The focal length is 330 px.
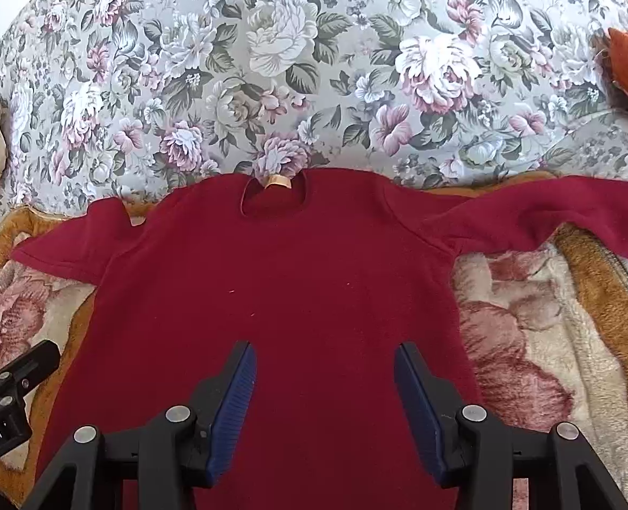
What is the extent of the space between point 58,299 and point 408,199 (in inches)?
18.28

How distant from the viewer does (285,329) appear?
0.253 m

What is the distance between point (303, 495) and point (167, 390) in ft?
0.428

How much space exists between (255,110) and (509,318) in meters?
0.396

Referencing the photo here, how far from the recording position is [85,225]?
40.7 centimetres

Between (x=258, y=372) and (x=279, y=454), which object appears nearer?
(x=279, y=454)

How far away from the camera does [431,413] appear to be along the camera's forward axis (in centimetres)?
7.4

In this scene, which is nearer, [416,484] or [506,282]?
[416,484]

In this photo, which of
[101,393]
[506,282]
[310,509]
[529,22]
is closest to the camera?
[310,509]

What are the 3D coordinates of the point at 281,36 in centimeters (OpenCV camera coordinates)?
(-4.7, -31.1, 39.1)

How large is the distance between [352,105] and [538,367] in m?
0.370

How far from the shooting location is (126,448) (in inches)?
2.49

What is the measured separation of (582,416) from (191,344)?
1.044ft

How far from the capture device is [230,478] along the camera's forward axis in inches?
6.46

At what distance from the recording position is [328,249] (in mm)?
327

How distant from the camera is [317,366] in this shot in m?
0.224

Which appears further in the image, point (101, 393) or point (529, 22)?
point (529, 22)

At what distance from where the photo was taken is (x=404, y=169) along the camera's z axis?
0.430m

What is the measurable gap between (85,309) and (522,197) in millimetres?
513

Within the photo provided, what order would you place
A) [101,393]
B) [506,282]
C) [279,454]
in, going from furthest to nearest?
[506,282] → [101,393] → [279,454]

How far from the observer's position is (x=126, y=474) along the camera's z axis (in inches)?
2.35

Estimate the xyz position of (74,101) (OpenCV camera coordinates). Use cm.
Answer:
(-44.9, -29.4, 44.8)

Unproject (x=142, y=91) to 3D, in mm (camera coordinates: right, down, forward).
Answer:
(-278, -267, 435)
